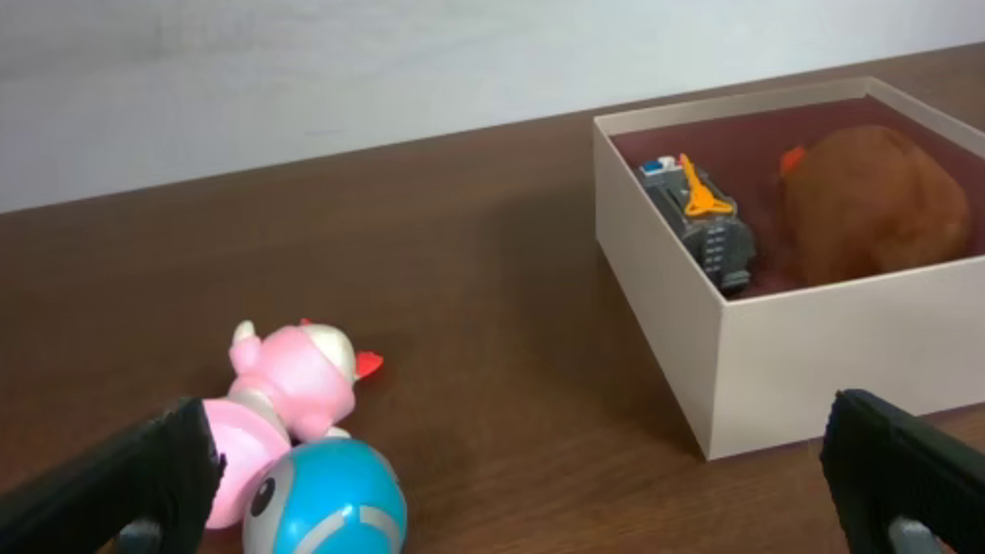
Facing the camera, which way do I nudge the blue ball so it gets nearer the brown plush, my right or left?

left

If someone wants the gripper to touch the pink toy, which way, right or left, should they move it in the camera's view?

left

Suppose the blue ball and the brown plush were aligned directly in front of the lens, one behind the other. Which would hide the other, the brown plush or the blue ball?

the blue ball

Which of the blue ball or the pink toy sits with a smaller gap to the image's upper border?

the pink toy

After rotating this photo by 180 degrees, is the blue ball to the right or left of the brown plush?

right

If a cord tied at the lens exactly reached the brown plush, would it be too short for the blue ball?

no

